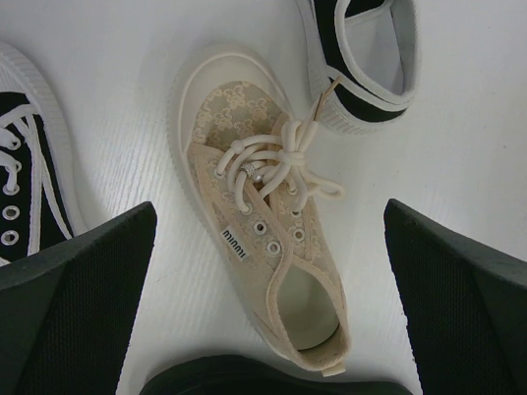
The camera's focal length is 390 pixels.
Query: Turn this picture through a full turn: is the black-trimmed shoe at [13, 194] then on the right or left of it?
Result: Left
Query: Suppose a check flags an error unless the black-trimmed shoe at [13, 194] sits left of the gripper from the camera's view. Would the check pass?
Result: Yes
